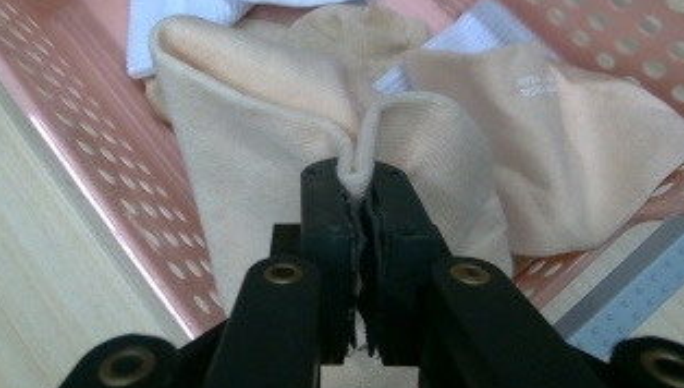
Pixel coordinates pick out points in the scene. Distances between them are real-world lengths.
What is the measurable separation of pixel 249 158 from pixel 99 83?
155 mm

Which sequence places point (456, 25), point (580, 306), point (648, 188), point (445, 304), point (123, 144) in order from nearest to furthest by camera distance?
point (445, 304), point (580, 306), point (648, 188), point (123, 144), point (456, 25)

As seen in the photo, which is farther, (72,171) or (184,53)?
(72,171)

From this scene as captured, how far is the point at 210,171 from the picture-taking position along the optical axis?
0.147 meters

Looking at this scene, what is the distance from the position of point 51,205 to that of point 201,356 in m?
0.222

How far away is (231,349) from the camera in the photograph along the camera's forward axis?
5.7 cm

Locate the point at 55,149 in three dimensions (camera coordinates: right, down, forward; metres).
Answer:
(-0.101, -0.016, 0.159)

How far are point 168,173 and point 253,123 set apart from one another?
0.124 metres

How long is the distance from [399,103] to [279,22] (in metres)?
0.144

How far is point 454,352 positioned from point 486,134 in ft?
0.445

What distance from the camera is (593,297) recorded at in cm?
15.4

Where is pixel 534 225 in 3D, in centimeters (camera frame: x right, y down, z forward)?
(7.2, 1.2, 18.4)

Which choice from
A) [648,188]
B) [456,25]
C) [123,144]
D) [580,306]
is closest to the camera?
[580,306]

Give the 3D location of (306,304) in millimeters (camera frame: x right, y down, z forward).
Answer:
(-5, 15, 66)

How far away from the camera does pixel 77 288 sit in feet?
0.771

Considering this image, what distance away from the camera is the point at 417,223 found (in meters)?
0.082

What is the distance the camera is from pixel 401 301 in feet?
0.261

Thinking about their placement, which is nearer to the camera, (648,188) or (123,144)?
(648,188)

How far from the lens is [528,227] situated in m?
0.187

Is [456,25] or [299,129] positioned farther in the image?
[456,25]

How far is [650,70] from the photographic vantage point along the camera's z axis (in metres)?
0.206

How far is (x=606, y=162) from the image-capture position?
0.196 m

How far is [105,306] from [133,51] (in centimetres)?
13.0
